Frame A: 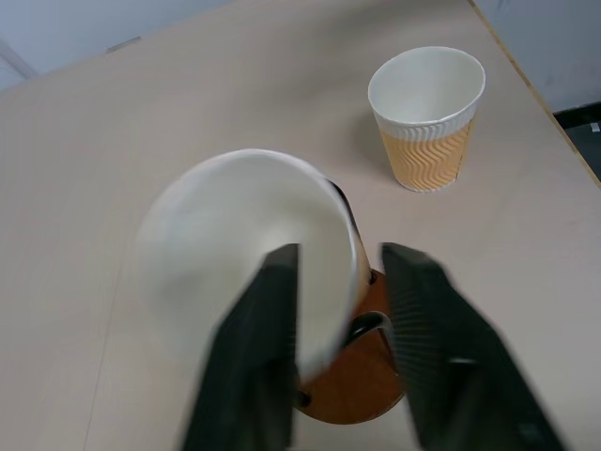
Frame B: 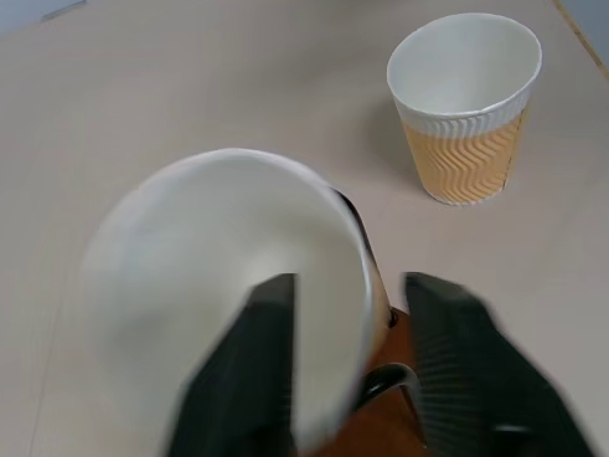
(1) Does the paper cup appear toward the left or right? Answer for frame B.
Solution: right
